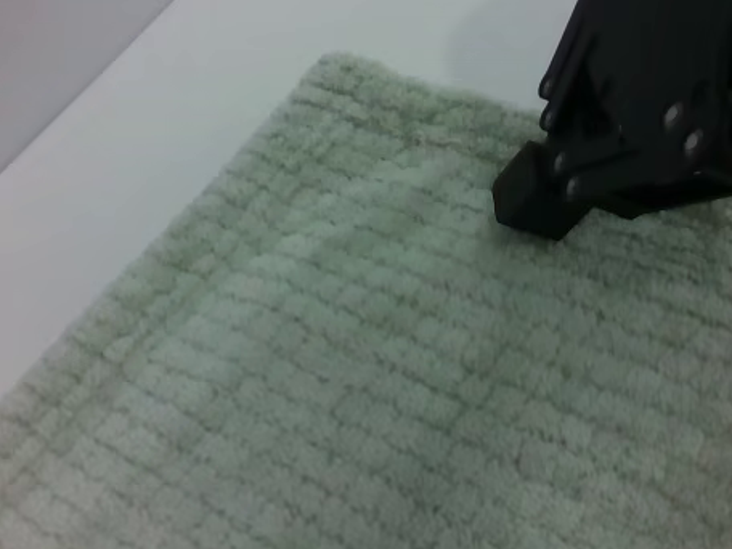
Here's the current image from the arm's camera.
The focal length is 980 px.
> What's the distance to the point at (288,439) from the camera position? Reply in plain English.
The camera is 24.6 centimeters from the point at (288,439).
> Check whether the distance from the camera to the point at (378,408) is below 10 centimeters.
Nope.
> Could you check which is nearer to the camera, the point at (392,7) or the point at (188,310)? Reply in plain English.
Should be the point at (188,310).
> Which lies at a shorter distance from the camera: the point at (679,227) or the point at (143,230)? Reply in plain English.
The point at (679,227) is in front.
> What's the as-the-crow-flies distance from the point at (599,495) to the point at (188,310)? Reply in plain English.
approx 12.3 centimeters
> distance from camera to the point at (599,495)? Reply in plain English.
Depth: 22.0 centimeters.
